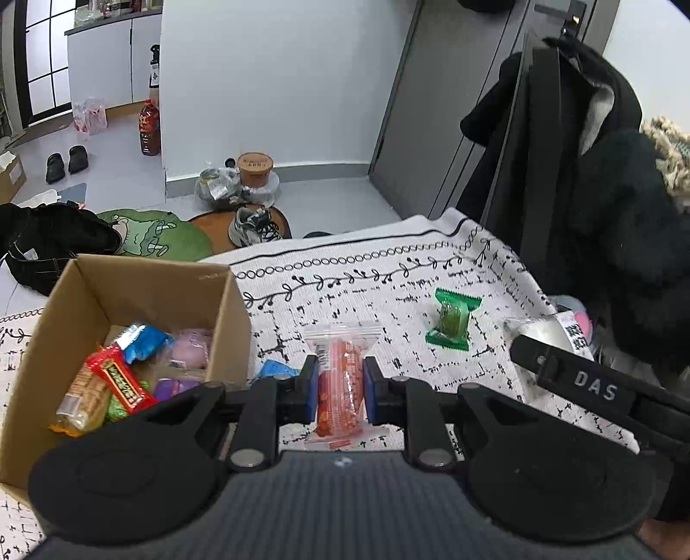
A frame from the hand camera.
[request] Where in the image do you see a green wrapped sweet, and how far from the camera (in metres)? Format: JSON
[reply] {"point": [451, 319], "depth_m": 0.31}
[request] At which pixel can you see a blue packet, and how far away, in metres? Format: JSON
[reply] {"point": [144, 340], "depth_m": 0.23}
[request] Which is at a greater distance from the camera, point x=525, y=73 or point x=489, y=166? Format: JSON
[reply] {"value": "point x=489, y=166"}
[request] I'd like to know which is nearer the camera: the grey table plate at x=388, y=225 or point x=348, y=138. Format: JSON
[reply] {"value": null}
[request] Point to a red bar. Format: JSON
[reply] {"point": [120, 384]}
